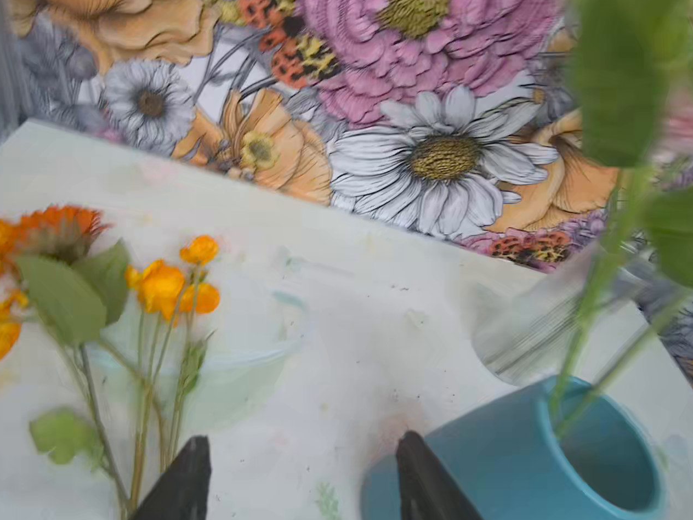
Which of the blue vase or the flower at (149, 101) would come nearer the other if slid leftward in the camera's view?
the blue vase
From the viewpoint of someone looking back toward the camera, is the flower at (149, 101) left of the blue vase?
no
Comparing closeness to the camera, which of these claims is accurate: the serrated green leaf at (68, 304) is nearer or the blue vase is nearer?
the blue vase is nearer
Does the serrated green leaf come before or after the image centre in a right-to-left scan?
after
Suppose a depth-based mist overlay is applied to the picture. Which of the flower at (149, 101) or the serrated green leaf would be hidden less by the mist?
the serrated green leaf
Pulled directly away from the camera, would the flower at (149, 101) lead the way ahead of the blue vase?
yes
